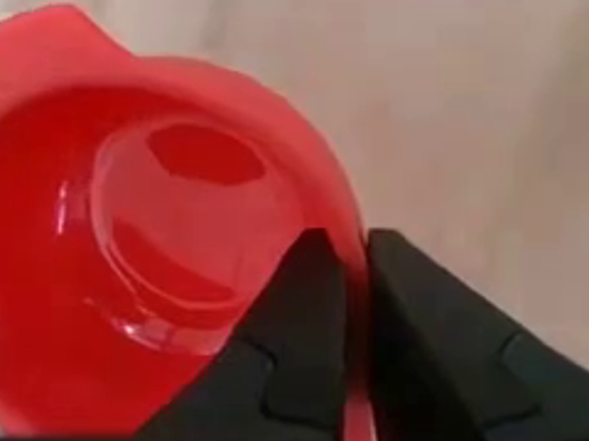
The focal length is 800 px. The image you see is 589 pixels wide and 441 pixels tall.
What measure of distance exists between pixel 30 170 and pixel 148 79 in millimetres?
25

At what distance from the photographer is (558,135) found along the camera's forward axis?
152 mm

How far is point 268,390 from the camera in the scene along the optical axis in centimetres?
6.5

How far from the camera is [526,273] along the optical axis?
0.163 metres

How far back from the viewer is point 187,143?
0.120 metres

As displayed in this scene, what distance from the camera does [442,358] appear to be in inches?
2.92

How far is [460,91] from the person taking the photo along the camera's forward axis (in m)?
0.155

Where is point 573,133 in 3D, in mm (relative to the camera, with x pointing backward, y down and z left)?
(-151, -17, -53)

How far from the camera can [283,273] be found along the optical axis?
0.092 metres

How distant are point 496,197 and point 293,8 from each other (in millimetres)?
56

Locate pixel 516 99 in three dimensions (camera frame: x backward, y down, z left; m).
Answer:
(-0.152, -0.024, -0.043)

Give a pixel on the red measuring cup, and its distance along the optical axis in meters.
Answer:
(116,251), 0.129 meters

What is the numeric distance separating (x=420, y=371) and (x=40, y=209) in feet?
0.228

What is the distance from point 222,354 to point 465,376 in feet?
0.070

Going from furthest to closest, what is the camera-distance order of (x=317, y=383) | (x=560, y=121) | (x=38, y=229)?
1. (x=560, y=121)
2. (x=38, y=229)
3. (x=317, y=383)

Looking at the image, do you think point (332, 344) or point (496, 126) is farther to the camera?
point (496, 126)

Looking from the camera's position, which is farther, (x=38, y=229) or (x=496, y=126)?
(x=496, y=126)

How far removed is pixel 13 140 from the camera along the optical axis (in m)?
0.115
